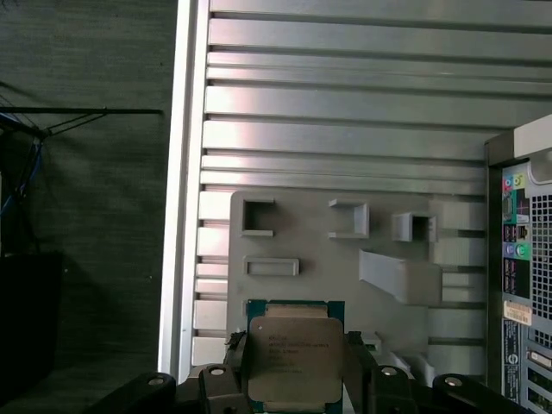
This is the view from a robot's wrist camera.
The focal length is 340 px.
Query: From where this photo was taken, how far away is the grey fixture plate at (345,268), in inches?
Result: 14.5
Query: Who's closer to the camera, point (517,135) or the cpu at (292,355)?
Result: cpu at (292,355)
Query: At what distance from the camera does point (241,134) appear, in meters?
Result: 0.384
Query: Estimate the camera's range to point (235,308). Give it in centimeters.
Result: 36.5
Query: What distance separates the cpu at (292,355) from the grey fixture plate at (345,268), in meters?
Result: 0.227
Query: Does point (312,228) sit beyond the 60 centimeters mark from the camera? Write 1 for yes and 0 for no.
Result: 0
